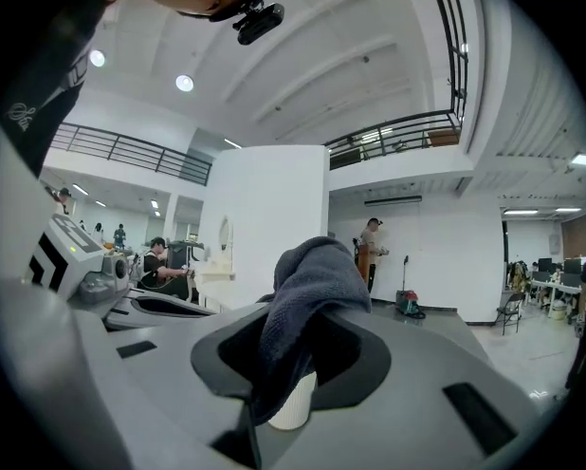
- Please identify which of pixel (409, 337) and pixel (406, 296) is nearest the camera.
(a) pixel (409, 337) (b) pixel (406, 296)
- a
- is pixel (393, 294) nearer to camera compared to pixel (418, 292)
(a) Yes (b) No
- b
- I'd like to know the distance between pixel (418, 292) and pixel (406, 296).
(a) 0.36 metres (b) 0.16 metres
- a
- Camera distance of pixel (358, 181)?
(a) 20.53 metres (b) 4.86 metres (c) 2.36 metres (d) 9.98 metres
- c
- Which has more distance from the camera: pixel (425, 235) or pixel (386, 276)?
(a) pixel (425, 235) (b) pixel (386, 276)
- b
